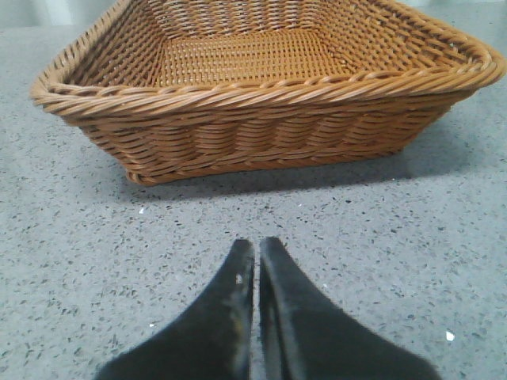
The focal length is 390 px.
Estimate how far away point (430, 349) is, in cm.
14.3
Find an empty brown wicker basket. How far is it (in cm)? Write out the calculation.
Pixel: (262, 119)
Endpoints: (31, 92), (475, 92)
Span in pixels = 475 - 31 = 444 px
Actual span ≈ 21.4 cm
Depth = focal length × actual span / span in pixels = 390 × 21.4 / 444 = 18.8 cm
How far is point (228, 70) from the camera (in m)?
0.364
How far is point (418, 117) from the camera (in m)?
0.211
